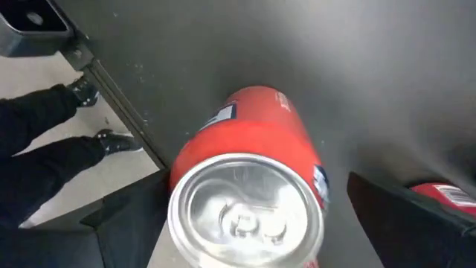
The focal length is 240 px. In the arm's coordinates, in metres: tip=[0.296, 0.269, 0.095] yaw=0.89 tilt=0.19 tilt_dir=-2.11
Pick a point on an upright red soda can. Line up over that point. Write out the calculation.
Upright red soda can: at (245, 201)
Going straight down, the gripper lands at: (262, 176)
Error right in the image: about -0.004 m
Error up in the image: about 0.005 m (as if seen from straight overhead; perspective puts the point's pixel below the landing spot)
Image right, in the arm's axes = (cos(yaw), sin(yaw)) = (cos(0.89), sin(0.89)) = (0.629, 0.777)
Image up, in the arm's axes = (-sin(yaw), cos(yaw)) = (-0.777, 0.629)
Move = error right * image right + error up * image up = -0.004 * (0.629, 0.777) + 0.005 * (-0.777, 0.629) = (-0.006, 0.000) m
Goal = tip + move = (0.296, 0.269) + (-0.006, 0.000) = (0.290, 0.269) m
Length of the move = sqrt((-0.006)^2 + 0.000^2) = 0.006 m
Lined up to begin with (within 0.02 m)? 0.006 < 0.02, so yes
